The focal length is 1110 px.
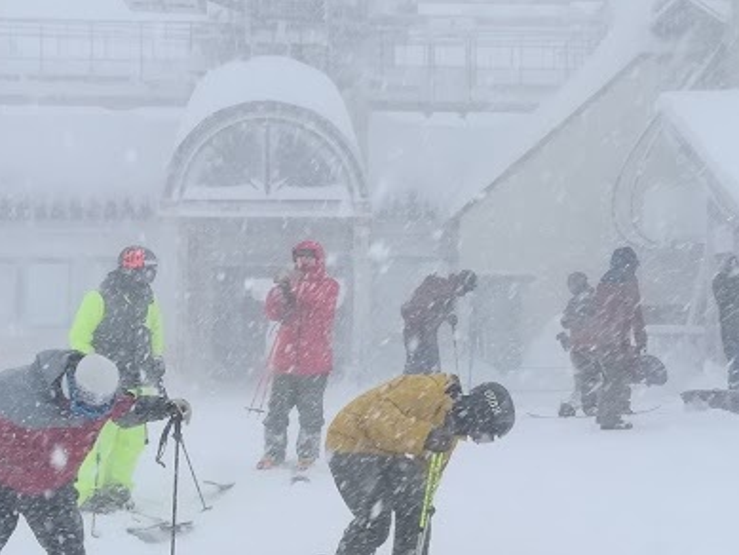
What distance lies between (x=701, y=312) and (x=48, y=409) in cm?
1388

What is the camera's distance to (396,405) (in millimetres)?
5876

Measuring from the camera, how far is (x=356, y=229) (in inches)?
767

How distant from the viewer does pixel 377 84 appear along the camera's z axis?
2582 cm

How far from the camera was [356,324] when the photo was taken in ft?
63.7

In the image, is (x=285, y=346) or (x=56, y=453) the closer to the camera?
(x=56, y=453)

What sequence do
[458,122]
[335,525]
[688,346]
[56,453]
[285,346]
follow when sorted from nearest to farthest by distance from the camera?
[56,453] → [335,525] → [285,346] → [688,346] → [458,122]

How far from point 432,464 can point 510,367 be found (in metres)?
15.3

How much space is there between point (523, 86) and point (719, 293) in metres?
16.4

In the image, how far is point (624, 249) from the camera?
10619mm

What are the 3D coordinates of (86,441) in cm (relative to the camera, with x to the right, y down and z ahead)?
(-125, 73, 511)

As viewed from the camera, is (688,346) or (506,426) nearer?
(506,426)

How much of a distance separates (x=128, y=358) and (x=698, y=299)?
36.5 ft

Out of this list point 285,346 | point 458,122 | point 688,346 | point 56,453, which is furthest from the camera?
point 458,122

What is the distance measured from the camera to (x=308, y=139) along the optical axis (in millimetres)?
19657

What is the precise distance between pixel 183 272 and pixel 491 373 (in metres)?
5.90

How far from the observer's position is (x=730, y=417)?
10.4m

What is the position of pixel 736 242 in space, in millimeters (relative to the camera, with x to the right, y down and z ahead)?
(5614, -535, 16550)

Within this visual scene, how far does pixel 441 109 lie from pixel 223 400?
11323 mm

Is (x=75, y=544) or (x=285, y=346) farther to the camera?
(x=285, y=346)

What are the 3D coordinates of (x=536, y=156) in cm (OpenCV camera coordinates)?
(314, -227, 2066)

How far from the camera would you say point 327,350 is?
372 inches

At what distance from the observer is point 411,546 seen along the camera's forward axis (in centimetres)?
604
